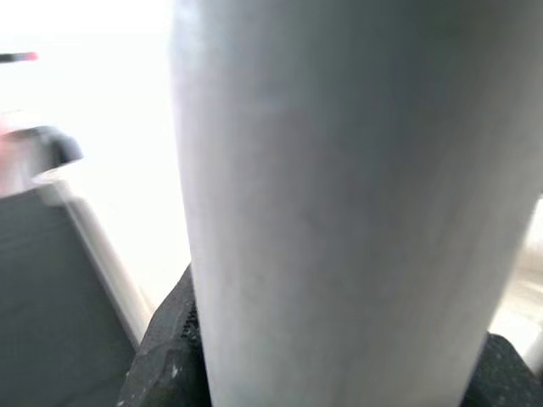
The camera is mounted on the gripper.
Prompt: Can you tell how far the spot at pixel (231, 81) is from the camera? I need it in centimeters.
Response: 4 centimeters

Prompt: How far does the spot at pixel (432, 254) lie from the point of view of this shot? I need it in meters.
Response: 0.05 meters

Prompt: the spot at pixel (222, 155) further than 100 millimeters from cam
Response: Nope

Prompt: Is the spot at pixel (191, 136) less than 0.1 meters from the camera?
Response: Yep

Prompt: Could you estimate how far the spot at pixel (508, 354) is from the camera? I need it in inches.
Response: 3 inches

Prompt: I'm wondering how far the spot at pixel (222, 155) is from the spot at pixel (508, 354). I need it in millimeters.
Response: 67 millimeters

